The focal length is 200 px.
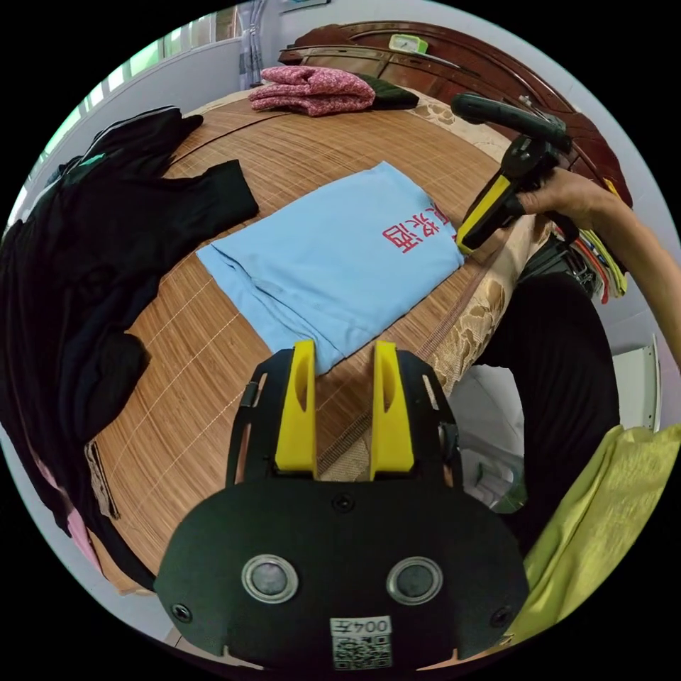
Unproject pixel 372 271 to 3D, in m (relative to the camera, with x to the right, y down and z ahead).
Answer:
(0.039, -0.097, 0.247)

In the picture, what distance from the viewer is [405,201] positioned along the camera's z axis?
11.26 inches

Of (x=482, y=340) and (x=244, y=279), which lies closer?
(x=244, y=279)

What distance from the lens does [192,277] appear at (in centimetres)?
25.0

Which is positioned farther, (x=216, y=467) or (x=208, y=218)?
(x=208, y=218)

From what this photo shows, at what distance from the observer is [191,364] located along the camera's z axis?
0.222 metres

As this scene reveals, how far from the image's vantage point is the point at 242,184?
10.98 inches

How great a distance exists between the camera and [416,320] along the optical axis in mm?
254

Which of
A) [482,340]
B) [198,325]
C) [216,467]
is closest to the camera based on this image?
[216,467]

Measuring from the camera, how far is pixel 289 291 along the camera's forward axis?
231 mm

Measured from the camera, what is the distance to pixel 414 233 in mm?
271

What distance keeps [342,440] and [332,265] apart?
21.4cm

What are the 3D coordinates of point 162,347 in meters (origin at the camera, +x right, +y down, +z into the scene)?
(-0.261, 0.001, 0.221)

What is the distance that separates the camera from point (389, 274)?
0.248 metres

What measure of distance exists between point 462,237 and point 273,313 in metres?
0.283

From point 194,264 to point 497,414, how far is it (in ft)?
4.873

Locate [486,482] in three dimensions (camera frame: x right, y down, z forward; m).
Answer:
(0.800, 0.755, 0.781)

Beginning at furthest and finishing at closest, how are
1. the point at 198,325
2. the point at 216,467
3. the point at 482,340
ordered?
the point at 482,340 → the point at 198,325 → the point at 216,467

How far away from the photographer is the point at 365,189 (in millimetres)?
283

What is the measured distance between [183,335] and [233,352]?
0.088 metres

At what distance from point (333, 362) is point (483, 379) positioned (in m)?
1.174

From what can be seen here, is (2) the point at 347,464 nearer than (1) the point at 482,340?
Yes

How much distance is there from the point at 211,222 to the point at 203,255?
79 millimetres
